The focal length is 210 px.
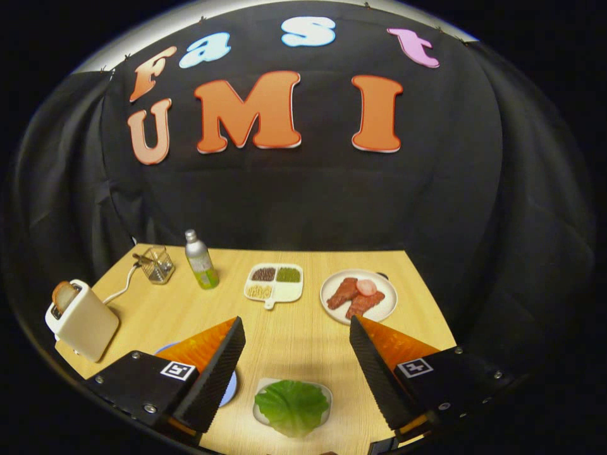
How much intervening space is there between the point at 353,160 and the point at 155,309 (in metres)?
0.718

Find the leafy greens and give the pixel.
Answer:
[292,407]

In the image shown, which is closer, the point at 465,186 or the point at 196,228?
the point at 465,186

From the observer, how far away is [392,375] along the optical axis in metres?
0.061

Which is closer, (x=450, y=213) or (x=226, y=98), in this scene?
(x=226, y=98)

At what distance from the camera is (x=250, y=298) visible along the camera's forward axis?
504 mm

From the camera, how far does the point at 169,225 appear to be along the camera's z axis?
0.751m

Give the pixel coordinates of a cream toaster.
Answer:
(83,321)

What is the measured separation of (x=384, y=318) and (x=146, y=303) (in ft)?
2.160

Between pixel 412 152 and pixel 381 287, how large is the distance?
0.423 m

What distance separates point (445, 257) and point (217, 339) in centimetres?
78.6

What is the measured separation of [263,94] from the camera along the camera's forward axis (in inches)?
16.66

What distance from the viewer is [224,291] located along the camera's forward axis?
533mm

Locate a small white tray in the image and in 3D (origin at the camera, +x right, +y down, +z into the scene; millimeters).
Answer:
[263,384], at (-71, 331, 269)

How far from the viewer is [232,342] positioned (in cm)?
10.5

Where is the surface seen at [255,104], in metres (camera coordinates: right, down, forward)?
(-0.123, -0.372, 0.442)

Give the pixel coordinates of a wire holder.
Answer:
(158,264)

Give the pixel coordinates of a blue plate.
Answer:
(231,387)

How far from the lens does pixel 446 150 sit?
426 millimetres

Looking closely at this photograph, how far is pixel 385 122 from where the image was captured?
0.421m

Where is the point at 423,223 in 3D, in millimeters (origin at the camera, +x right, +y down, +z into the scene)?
(381, -19, 579)
